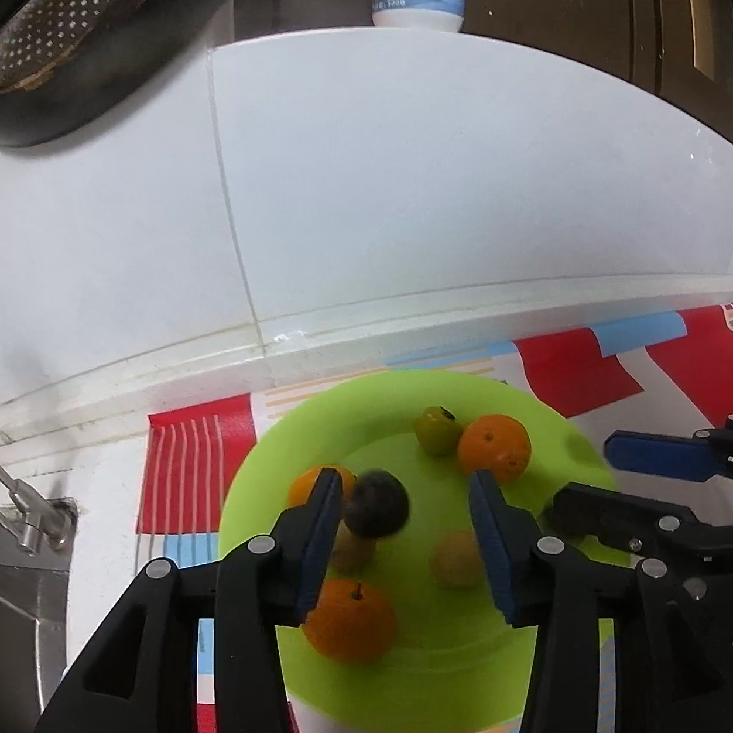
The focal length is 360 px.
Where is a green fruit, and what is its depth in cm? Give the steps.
Location: (437, 428)
Edges: (421, 448), (454, 417)
Apparent size = √((454 − 421)² + (448 − 417)²) = 45 px
Physical size ≈ 2.6 cm
Distance = focal length × physical size ÷ apparent size = 360 × 2.6 ÷ 45 = 20.8 cm
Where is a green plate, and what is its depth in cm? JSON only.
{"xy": [456, 671], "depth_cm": 11.9}
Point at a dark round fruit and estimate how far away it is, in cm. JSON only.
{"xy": [375, 510], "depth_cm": 14.8}
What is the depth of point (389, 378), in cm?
23.9
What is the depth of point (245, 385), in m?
0.234
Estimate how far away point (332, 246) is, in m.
0.207
